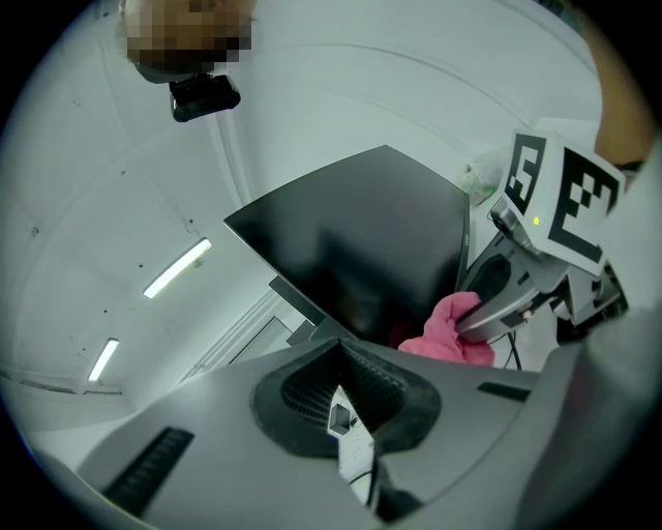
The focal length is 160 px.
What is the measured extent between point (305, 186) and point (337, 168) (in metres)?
0.113

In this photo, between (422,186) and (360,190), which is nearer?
(360,190)

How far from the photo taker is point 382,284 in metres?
0.208

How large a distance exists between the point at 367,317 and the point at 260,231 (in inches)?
7.40

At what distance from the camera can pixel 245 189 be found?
1754 millimetres

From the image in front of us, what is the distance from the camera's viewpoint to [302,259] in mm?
203

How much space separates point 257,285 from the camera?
3025 mm

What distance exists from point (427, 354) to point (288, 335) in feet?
10.982

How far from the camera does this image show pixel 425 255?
0.812 ft

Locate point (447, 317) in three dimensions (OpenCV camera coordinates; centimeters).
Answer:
(11.7, 5.4, 13.6)

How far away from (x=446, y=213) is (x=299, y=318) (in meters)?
3.138

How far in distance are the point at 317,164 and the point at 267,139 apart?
2.381ft

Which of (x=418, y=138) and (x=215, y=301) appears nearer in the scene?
(x=418, y=138)

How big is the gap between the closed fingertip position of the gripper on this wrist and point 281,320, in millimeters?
3232

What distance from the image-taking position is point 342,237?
0.766 feet

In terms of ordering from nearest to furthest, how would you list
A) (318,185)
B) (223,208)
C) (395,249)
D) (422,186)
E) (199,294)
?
(395,249), (318,185), (422,186), (223,208), (199,294)

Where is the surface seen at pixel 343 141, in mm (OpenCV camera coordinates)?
(72, -876, 929)

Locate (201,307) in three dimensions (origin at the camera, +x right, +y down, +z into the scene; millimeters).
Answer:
(-2656, 857, 2518)

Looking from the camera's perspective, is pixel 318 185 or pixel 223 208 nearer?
pixel 318 185

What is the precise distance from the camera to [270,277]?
10.089ft

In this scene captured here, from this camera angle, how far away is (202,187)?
1.649 m

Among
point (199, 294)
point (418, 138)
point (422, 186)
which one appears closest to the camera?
point (422, 186)

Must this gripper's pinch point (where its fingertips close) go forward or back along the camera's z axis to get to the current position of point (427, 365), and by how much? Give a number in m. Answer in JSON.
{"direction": "back", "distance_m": 0.045}

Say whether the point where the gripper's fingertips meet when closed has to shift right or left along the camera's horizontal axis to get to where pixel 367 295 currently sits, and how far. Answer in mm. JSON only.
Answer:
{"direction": "right", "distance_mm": 36}

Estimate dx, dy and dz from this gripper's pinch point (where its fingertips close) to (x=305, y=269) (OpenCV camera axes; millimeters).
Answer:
(-44, -48, 87)

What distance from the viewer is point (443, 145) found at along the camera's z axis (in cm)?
59.2

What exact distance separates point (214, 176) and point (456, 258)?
2.685m
